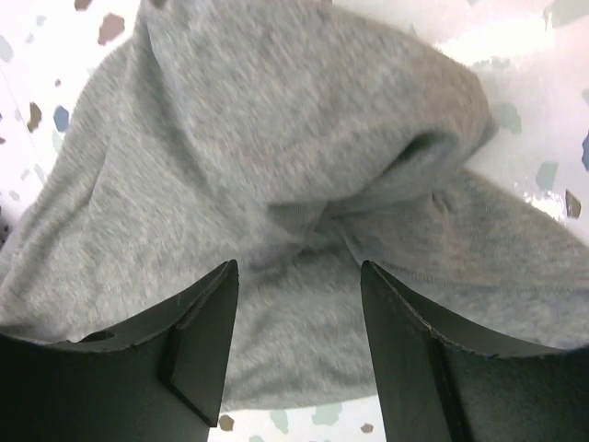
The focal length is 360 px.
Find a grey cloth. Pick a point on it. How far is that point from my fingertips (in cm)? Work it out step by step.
Where the fingertips would meet: at (298, 270), depth: about 14.9 cm
Grey cloth: at (291, 138), depth: about 13.6 cm
Ahead = object depth - fingertip depth = 13.6 - 14.9 = -1.3 cm
Right of the fingertips: about -0.3 cm
Down from the fingertips: about -5.1 cm
Distance = sqrt(ahead^2 + right^2 + down^2) = sqrt((-1.3)^2 + (-0.3)^2 + (-5.1)^2) = 5.3 cm
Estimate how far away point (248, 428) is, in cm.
25.1
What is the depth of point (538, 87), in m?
0.143
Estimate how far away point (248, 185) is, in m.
0.142
